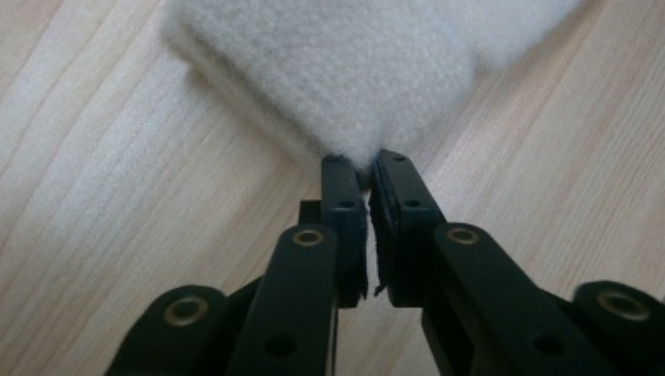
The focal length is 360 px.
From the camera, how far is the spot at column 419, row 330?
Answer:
5.0 inches
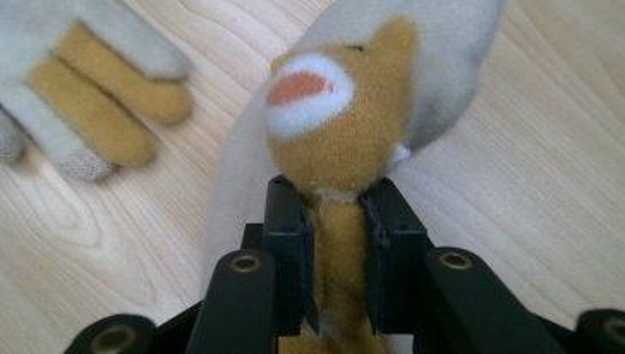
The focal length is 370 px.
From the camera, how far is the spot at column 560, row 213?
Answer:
7.3 inches
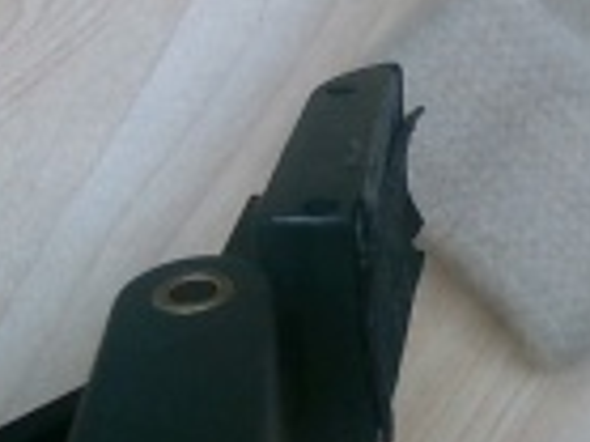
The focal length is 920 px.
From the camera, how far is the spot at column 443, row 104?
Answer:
7.1 inches
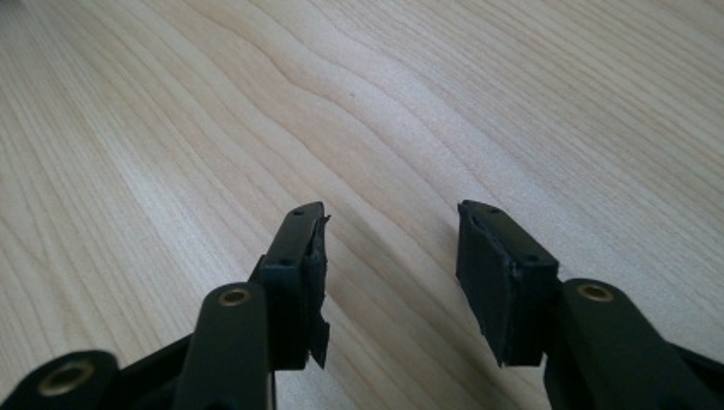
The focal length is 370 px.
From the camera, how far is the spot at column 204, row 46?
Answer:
5.8 inches
